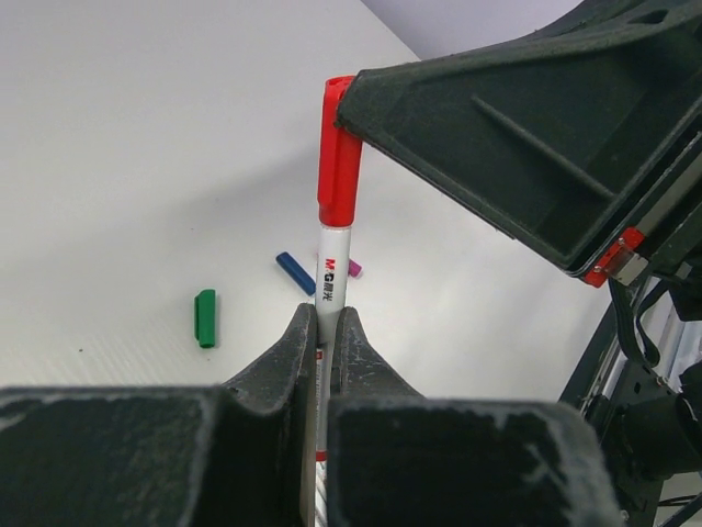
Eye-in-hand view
Query: Which of the point at (635,108) and the point at (365,293) is at the front, depth-wise? Reply in plain English.
Result: the point at (635,108)
Query: Based on this photo, what's the distance between the point at (635,108) and the point at (283,161)? Reply in plain English.
Result: Straight line: 338 mm.
Query: I want to know how far the point at (292,172) is from the camera. Reply in plain English.
Result: Close to 415 mm.
Query: Tell me if the point at (581,351) is nearer to the camera than 700 mm. (Y/N)
Result: Y.
